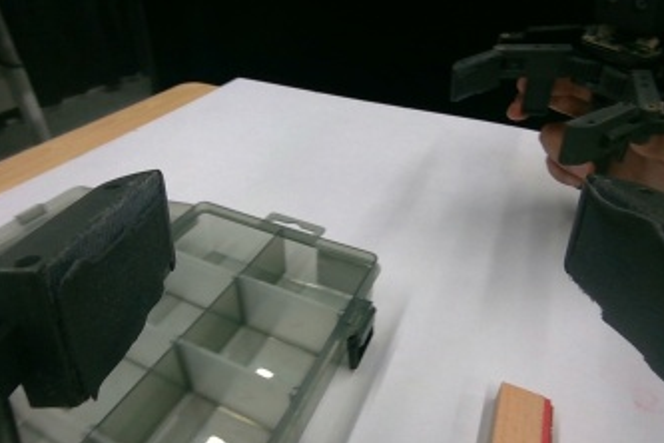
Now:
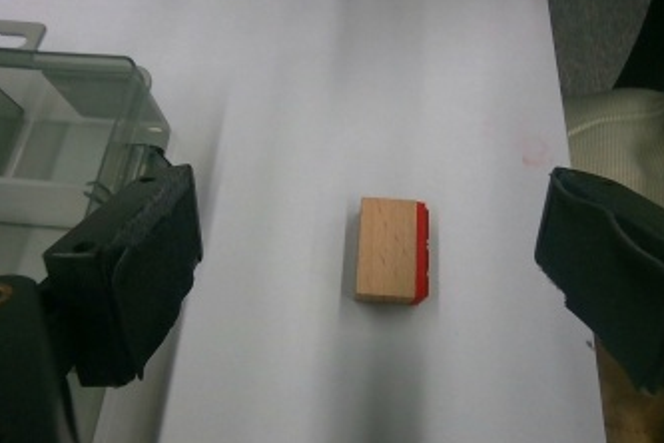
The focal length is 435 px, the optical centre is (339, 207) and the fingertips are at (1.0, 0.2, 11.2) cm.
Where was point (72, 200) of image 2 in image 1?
[319, 320]
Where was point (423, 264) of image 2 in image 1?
out of view
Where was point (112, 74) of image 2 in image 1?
[359, 262]
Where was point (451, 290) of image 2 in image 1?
out of view
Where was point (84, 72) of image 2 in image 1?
[343, 256]
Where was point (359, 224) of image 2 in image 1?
[498, 399]
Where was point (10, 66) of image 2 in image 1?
[302, 243]
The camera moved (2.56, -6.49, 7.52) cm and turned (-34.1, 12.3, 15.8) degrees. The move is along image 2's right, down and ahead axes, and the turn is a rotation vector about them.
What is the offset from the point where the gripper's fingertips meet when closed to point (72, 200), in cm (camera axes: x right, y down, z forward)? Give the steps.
Match in image 1: (319, 320)
Lens distortion: small
With the camera's turn undone = (319, 320) rotated by (34.1, -12.3, -15.8) degrees = (216, 70)
Shift in x = 216 − 72 = 144 px
Pixels from centre = 216 − 339 = -123 px
Depth = (focal length × move right − pixels from centre × move ahead) / shift = (435 × 2.56 − (-123) × 7.52) / 144 = (1113.6 − (-924.96)) / 144 = 2038.56 / 144 = 14.2 cm
Right of the camera = (x − centre x) × depth / focal length = (72 − 339) × 14.2 / 435 = -8.7 cm
Down from the camera = (y − centre y) × depth / focal length = (200 − 207) × 14.2 / 435 = -0.2 cm
Offset = (right, down, depth) − fingertips = (-8.7, -0.2, 14.2) − (1.0, 0.2, 11.2) = (-9.7, -0.4, 3.0) cm
Would the fingertips close on that exact spot? no
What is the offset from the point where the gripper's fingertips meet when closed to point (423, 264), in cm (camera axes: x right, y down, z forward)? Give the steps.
Match in image 1: out of view, so can't triangulate
Depth ≈ 15.1 cm
Right of the camera = (x − centre x) × depth / focal length = (423 − 339) × 15.1 / 435 = 2.9 cm
Down from the camera = (y − centre y) × depth / focal length = (264 − 207) × 15.1 / 435 = 2.0 cm
Offset = (right, down, depth) − fingertips = (2.9, 2.0, 15.1) − (1.0, 0.2, 11.2) = (1.9, 1.8, 3.9) cm
Would the fingertips close on that exact spot? no
